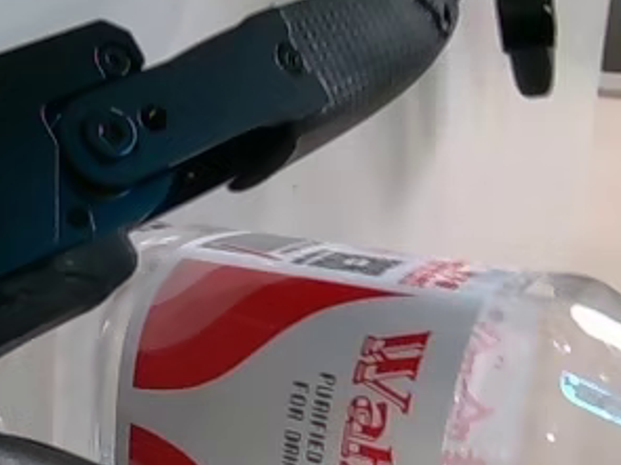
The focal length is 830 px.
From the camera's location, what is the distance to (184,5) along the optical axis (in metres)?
0.23

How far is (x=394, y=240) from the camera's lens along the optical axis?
437 millimetres

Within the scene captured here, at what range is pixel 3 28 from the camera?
0.563 feet

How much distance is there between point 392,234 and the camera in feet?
1.42

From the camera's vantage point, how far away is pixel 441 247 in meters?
0.52
